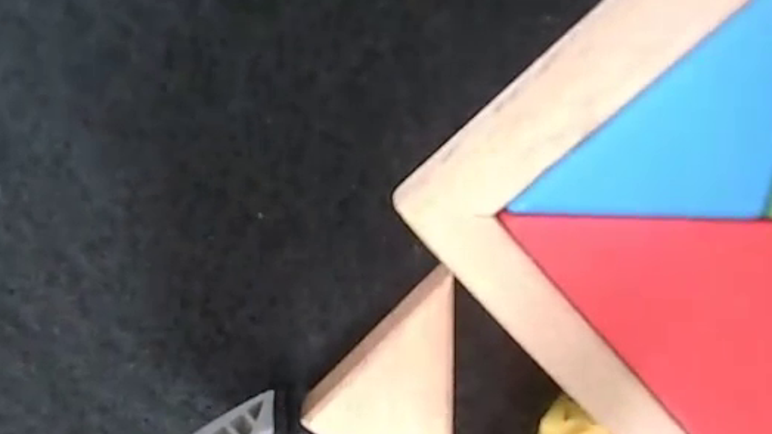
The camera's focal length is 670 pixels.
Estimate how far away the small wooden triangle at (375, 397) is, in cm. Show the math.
Real size ≈ 2.4 cm
Edges: (306, 397), (452, 397)
Size in the image = 452 - 306 = 146 px
Distance = focal length · real size / size in the image = 670 · 2.4 / 146 = 11.0 cm
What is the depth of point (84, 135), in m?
0.095
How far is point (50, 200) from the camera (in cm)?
9.9
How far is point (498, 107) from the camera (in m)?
0.089
